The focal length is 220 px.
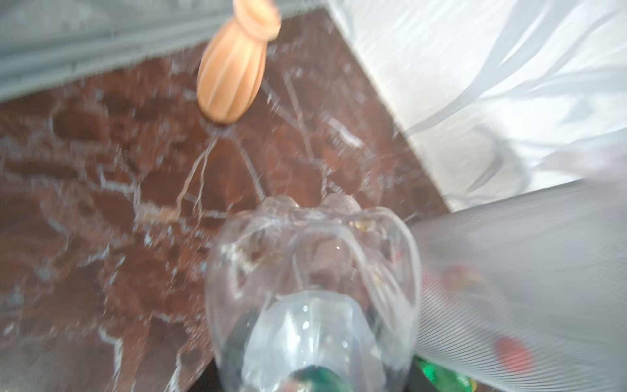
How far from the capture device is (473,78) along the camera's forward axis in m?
0.439

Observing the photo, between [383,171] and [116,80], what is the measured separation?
1.375 ft

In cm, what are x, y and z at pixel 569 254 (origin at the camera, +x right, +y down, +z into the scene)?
(23.6, 5.1, 20.2)

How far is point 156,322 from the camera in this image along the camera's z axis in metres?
0.194

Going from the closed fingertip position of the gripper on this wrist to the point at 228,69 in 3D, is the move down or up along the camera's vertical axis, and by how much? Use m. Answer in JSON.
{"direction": "up", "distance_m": 0.157}

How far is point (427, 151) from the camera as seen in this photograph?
0.569m

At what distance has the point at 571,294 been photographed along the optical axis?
19.5cm

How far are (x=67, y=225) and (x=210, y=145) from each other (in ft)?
0.446

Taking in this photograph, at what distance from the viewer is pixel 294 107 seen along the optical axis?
1.151 feet

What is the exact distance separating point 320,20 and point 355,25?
99 mm

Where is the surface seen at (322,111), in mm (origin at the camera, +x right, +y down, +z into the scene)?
(17, -136, 385)

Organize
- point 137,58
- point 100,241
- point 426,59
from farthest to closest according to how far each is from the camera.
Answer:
point 426,59 > point 137,58 > point 100,241

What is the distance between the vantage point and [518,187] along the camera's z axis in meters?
0.507

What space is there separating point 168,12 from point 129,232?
0.958 feet

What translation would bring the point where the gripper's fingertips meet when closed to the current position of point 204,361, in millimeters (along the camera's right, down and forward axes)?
(-101, 96, 113)

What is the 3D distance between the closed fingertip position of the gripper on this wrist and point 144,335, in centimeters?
18.1

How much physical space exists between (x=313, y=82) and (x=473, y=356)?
433 millimetres

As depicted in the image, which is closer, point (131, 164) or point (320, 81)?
point (131, 164)

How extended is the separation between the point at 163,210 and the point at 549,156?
2.211 ft

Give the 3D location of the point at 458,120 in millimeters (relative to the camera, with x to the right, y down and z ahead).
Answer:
(329, -156, 495)

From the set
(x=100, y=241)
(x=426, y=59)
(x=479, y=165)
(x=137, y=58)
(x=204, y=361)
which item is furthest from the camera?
(x=479, y=165)

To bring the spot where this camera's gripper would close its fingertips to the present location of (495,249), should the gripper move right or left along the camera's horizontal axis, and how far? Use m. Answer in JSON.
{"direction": "right", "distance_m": 0.215}

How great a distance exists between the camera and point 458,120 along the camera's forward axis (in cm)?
49.5

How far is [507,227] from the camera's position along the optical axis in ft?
0.848

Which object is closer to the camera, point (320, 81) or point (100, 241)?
point (100, 241)

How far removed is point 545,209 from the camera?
0.775ft

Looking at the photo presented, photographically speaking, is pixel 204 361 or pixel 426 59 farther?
pixel 426 59
